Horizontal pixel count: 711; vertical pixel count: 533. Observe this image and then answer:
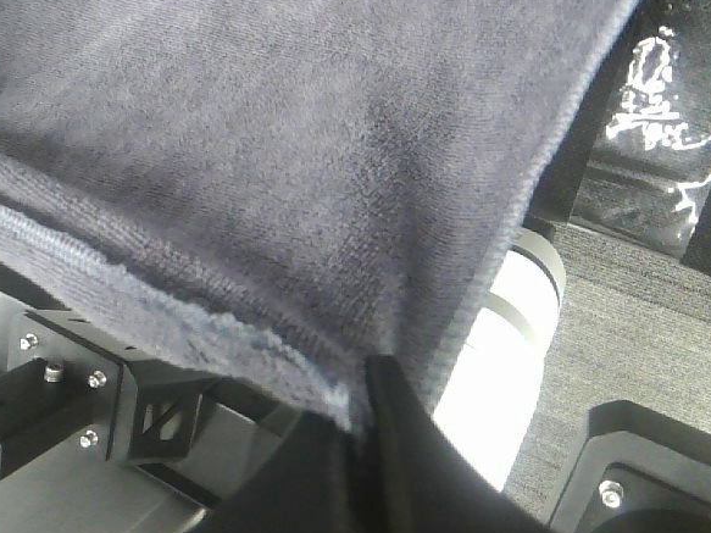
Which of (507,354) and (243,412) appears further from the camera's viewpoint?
(507,354)

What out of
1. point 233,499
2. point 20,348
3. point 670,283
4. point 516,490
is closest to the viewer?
point 233,499

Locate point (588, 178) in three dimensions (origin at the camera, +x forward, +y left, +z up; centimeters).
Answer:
(23.8, -9.1, 3.4)

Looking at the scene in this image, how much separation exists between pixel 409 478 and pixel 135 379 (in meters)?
0.279

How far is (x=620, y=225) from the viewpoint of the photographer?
0.241 meters

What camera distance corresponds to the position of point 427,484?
0.076 metres

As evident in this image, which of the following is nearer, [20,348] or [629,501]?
[629,501]

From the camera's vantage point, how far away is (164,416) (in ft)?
1.180

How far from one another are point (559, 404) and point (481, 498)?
105.1cm

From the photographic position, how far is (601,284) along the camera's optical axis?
96.5 cm

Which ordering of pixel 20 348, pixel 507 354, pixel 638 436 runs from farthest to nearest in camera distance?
1. pixel 507 354
2. pixel 20 348
3. pixel 638 436

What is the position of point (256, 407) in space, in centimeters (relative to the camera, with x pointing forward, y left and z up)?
(38.8, 6.2, -8.9)

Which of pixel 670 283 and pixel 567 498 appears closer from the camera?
pixel 567 498

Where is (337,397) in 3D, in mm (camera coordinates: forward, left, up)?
(99, 3, -21)

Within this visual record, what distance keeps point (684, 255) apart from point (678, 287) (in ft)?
2.550

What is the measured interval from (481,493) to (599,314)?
98.2cm

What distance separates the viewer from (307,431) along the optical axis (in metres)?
0.089

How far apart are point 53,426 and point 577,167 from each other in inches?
10.73

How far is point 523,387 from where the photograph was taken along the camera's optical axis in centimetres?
46.7

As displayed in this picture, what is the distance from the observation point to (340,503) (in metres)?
0.072

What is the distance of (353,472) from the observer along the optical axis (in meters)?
0.084

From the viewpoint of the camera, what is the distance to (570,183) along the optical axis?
0.792 ft
